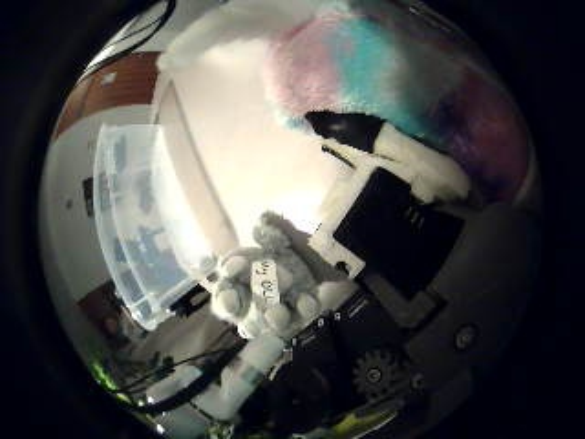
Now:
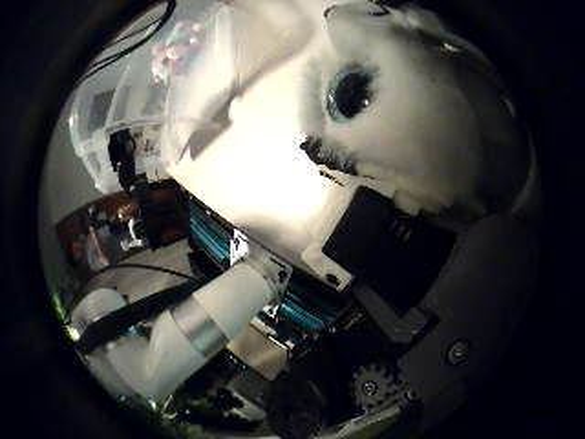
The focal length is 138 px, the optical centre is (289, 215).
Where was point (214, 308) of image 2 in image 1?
[254, 359]
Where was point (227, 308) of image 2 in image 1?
[262, 356]
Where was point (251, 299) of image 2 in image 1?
[272, 349]
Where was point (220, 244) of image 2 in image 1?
hidden
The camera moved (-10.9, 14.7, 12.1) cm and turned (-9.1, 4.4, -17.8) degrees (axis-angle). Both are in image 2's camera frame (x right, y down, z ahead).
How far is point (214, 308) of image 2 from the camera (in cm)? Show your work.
Same point in image 1: (254, 359)
Lens distortion: too large to triangulate
Estimated depth ~ 15.1 cm
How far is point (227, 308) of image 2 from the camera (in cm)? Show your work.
Same point in image 1: (262, 356)
Lens distortion: too large to triangulate
Estimated depth ~ 16.1 cm
